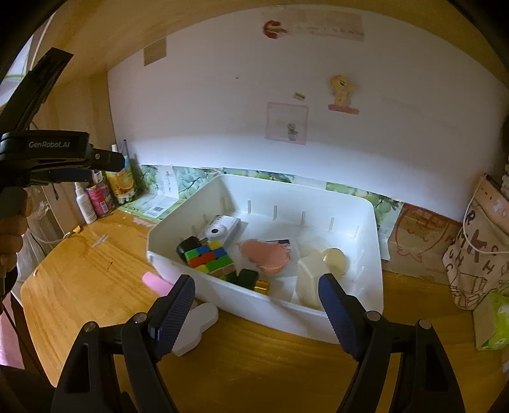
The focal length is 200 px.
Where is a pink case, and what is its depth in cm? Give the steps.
Position in the image: (266, 257)
Edges: (244, 256), (290, 258)
Size in pixels = sqrt((290 - 244)^2 + (258 - 256)^2) = 46 px
True size ≈ 6.3 cm
Depth = focal length * true size / size in pixels = 200 * 6.3 / 46 = 27.4 cm
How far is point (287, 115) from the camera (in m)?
0.290
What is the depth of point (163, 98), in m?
0.342
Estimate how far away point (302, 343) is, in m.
0.209
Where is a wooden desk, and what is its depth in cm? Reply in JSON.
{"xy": [95, 270], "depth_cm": 29.4}
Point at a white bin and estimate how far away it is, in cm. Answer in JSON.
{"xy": [366, 222], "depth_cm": 30.3}
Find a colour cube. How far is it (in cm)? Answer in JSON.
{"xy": [212, 259], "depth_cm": 25.6}
